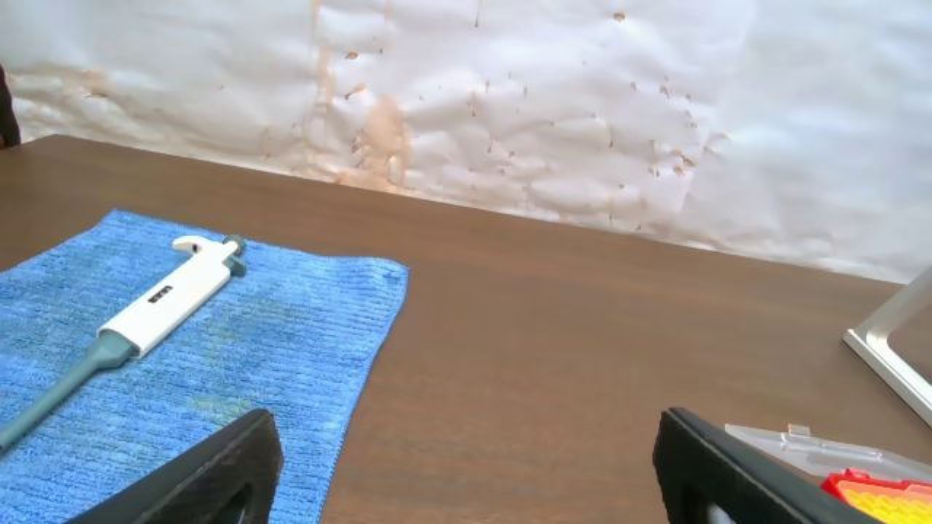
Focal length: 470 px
The distance from the fingertips to the blue cloth at (273,350) is 27.3 cm.
